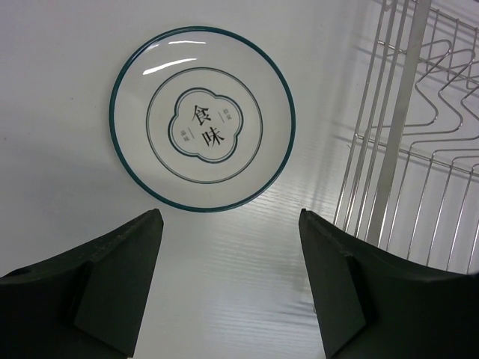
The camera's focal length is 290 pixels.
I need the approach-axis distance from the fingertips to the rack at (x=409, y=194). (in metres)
0.133
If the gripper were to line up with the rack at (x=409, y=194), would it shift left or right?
right
